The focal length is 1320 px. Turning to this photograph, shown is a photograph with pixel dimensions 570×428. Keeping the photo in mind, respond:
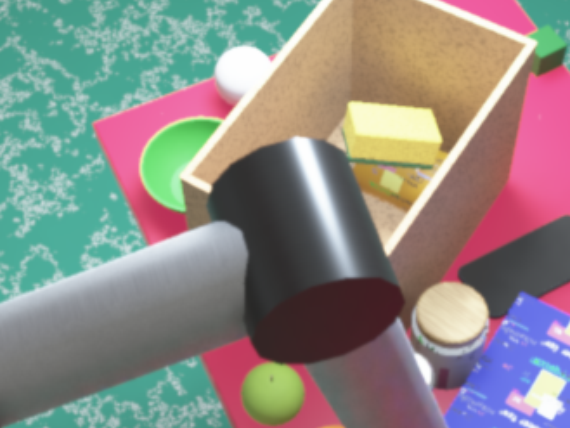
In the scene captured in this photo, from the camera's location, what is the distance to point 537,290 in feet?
4.448

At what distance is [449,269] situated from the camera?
138.2 cm

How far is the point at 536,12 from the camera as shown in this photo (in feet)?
8.434

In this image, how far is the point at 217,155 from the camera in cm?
122.3

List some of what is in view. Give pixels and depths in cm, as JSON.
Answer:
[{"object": "cube", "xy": [546, 51], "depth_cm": 149.6}, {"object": "ball", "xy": [239, 73], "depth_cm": 145.8}]

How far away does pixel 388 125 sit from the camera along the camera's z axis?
1.336m

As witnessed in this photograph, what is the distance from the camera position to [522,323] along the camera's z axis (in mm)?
1283

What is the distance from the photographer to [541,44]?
4.926ft

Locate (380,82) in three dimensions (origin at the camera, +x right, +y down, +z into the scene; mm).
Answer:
(101, -141, 1431)

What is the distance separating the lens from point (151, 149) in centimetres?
143.5

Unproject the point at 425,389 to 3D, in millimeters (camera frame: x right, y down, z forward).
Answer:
(87, 109, 830)
